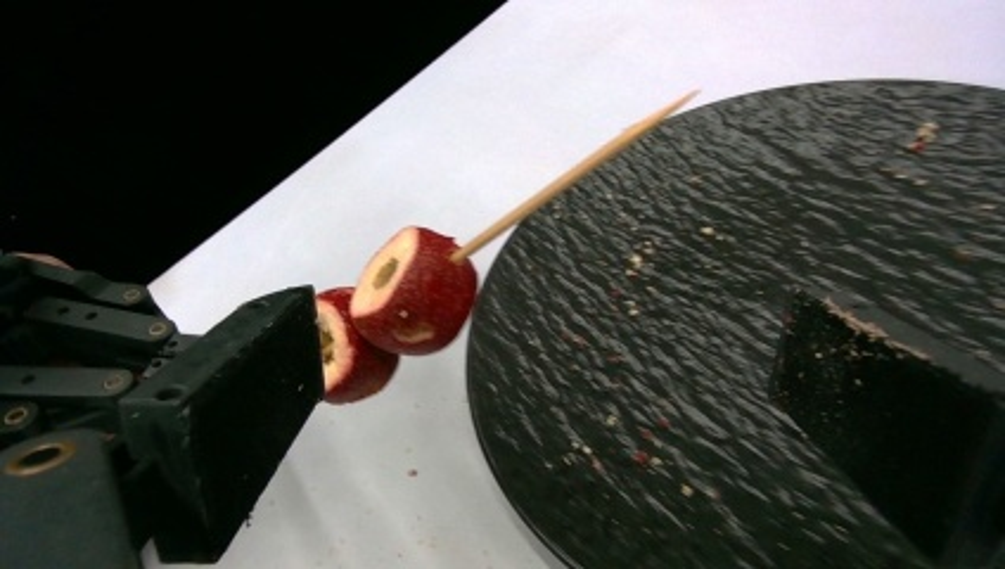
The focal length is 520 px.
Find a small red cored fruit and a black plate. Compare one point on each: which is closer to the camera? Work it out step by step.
Small red cored fruit: at (413, 299), depth: about 11.4 cm
Black plate: at (773, 195), depth: about 19.7 cm
Depths: 11.4 < 19.7
Closer to the camera: small red cored fruit
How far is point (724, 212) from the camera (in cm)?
20.2
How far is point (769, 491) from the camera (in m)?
0.133
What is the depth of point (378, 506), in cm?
19.8
